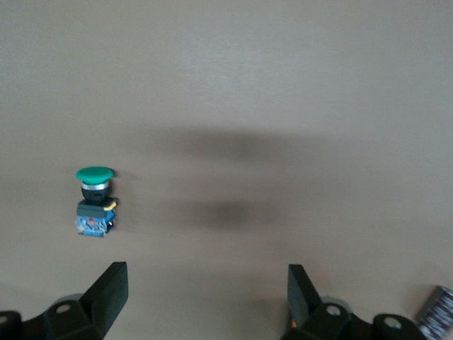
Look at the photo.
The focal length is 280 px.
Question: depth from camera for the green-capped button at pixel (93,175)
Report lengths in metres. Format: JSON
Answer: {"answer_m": 0.304}

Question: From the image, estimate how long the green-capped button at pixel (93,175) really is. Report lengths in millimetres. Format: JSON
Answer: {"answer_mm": 39}

